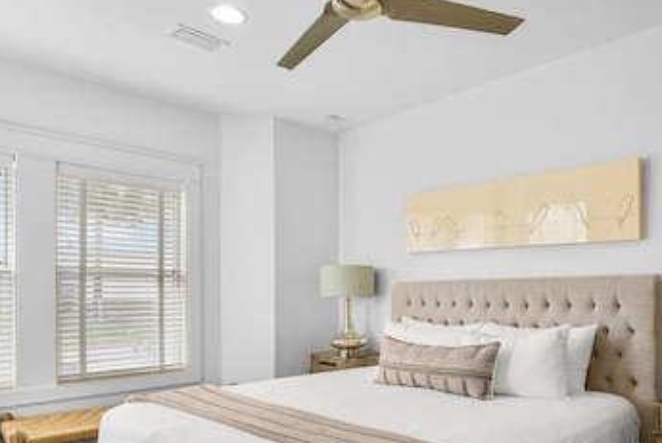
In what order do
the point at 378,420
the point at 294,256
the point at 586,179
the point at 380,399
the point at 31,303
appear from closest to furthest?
the point at 378,420 → the point at 380,399 → the point at 586,179 → the point at 31,303 → the point at 294,256

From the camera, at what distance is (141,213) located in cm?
441

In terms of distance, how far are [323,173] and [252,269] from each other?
1.08m

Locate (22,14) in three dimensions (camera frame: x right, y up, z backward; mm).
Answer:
(-1571, 1049, -3312)

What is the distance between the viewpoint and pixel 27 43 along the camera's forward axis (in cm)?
367

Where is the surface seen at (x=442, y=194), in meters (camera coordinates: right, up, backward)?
(0.85, 0.19, -3.95)

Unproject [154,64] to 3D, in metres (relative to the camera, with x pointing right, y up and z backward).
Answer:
(-1.08, 0.97, -3.84)

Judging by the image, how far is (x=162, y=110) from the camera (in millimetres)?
4552

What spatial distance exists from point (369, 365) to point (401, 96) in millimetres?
2081

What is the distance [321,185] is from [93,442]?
2.66 m

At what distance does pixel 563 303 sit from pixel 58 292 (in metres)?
3.37

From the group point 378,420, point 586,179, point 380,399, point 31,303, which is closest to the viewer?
point 378,420

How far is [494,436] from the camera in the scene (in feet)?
6.03

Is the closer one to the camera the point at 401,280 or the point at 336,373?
the point at 336,373

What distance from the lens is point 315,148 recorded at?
4930 millimetres

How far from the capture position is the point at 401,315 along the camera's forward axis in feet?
13.2

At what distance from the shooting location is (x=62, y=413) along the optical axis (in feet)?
12.3

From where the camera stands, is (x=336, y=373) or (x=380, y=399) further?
(x=336, y=373)

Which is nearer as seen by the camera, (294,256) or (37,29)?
(37,29)

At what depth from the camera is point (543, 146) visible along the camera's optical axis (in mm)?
3354

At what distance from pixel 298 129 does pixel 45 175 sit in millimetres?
1883

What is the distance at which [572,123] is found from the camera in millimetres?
3207

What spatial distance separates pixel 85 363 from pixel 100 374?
13 centimetres
